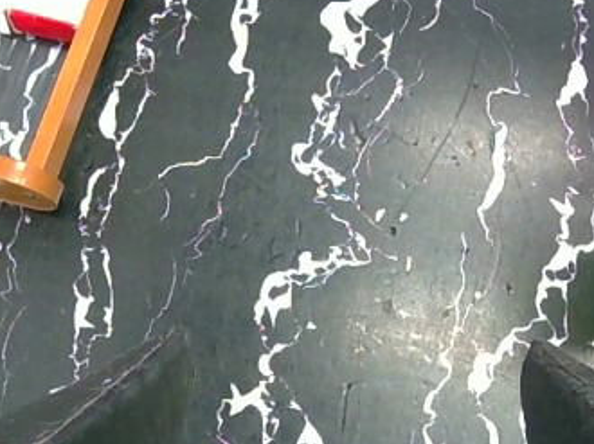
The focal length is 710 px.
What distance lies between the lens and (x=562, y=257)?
341 millimetres

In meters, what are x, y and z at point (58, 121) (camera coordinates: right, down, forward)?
(-0.108, -0.046, 0.337)

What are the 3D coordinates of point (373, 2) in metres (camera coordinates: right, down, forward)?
(0.042, -0.117, 0.383)

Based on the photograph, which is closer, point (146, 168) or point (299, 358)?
point (299, 358)

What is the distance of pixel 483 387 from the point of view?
1.068ft

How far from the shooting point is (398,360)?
0.331m

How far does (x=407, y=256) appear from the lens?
34.4cm

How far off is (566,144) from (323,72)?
0.431 ft

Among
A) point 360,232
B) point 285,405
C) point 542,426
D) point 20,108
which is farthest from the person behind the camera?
point 20,108

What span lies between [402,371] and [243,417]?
77mm

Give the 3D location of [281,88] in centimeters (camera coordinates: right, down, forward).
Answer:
(-0.7, -6.8, 37.1)

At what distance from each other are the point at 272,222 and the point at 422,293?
81 mm

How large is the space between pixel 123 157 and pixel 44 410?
272mm

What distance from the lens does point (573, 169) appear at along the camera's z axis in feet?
1.159

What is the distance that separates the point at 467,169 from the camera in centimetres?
35.5

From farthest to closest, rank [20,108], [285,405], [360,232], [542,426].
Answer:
[20,108] > [360,232] > [285,405] > [542,426]

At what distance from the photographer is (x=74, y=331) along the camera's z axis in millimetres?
341

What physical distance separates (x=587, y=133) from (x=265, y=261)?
179mm

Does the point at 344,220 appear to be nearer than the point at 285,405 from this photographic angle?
No

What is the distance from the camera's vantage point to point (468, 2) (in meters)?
0.381

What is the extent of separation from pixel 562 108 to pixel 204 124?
0.186 metres

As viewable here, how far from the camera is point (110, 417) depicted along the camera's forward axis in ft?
0.340
